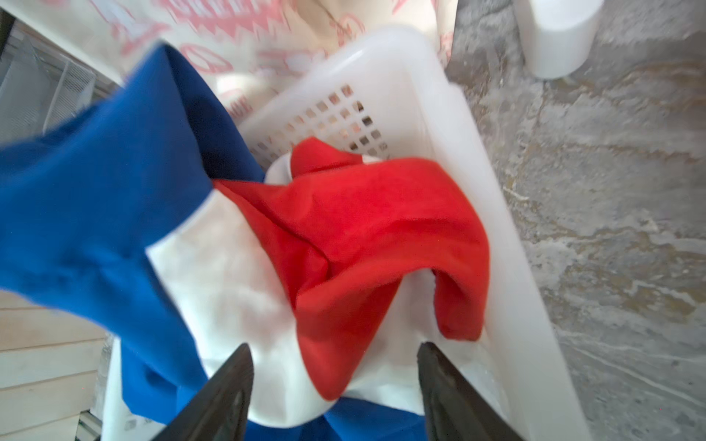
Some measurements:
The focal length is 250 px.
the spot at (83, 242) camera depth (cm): 7.3
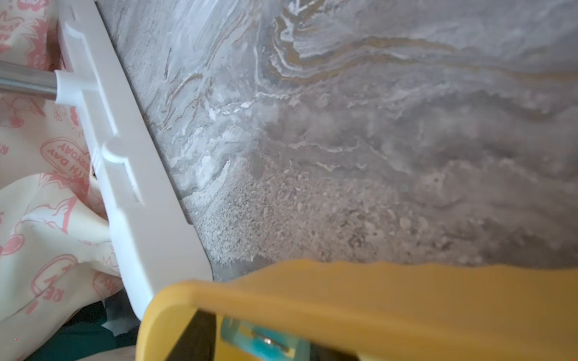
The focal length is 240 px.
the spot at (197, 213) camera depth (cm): 17.4
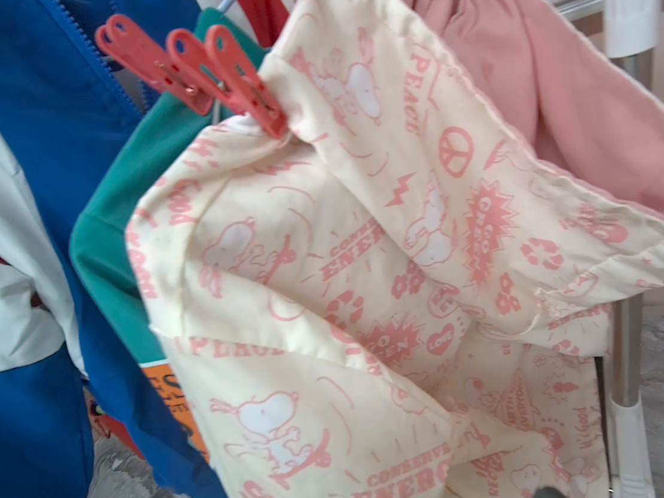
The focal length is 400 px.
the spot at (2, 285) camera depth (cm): 25.1
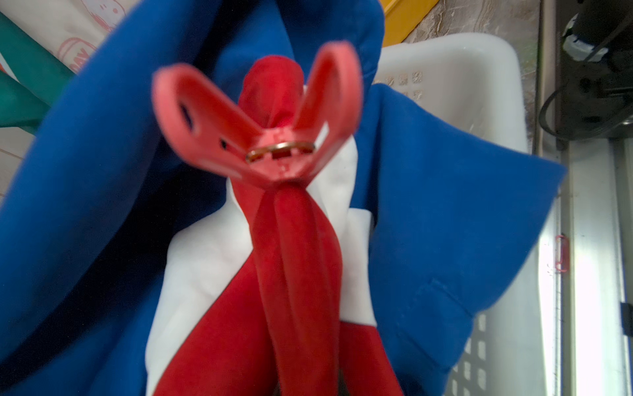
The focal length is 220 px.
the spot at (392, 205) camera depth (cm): 9.7
